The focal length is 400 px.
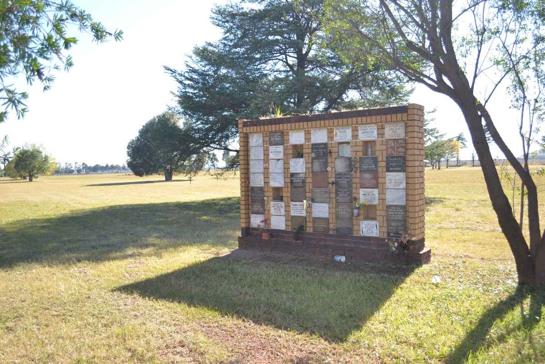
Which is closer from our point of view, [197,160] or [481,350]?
[481,350]

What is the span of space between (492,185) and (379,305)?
2247 millimetres

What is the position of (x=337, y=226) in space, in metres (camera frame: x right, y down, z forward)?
(1.19, 0.80, 7.28)

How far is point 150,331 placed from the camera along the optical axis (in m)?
4.35

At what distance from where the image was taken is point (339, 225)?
726cm

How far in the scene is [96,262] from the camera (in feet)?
25.8

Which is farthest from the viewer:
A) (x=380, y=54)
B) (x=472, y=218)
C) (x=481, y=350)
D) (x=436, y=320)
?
(x=472, y=218)

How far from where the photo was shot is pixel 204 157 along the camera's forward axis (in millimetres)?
21172

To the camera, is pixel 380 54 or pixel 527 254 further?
pixel 380 54

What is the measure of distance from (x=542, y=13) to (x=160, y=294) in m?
6.50

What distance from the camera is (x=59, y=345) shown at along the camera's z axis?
4078 mm

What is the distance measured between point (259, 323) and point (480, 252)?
17.3 ft

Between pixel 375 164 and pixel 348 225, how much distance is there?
1197mm

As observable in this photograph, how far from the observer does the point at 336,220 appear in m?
7.29

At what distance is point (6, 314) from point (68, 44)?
3795 millimetres

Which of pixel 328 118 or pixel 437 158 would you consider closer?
pixel 328 118

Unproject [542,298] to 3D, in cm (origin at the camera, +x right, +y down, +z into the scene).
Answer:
(326, 140, 482)

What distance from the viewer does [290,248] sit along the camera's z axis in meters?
7.79

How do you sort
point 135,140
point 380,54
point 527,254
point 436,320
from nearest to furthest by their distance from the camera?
point 436,320 < point 527,254 < point 380,54 < point 135,140

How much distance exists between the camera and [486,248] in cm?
809

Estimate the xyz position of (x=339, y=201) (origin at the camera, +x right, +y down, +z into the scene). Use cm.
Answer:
(120, 35, 722)

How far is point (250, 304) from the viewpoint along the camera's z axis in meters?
5.05

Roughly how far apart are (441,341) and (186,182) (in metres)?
48.6
